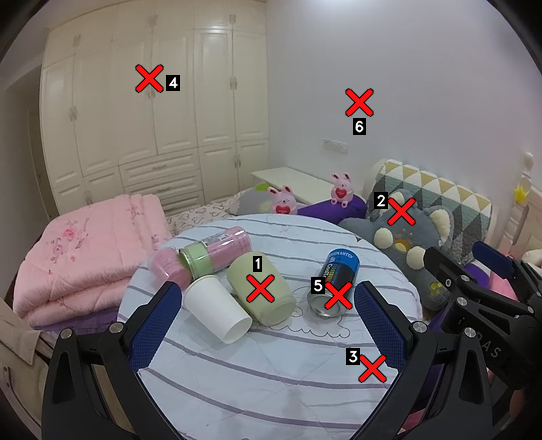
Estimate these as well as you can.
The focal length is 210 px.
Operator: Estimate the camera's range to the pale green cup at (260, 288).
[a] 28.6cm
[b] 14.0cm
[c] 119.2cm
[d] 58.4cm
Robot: a
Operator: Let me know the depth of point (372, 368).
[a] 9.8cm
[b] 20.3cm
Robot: b
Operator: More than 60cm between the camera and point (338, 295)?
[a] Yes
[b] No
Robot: b
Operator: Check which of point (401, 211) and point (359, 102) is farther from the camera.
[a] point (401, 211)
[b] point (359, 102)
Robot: b
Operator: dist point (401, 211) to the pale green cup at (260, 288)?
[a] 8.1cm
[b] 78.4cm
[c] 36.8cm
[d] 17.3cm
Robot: b
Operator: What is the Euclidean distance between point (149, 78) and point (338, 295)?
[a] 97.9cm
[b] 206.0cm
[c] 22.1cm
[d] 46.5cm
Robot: b
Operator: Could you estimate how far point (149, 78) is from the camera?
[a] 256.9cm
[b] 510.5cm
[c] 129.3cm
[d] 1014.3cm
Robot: c
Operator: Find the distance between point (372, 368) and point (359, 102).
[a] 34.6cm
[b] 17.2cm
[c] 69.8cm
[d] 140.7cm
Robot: d
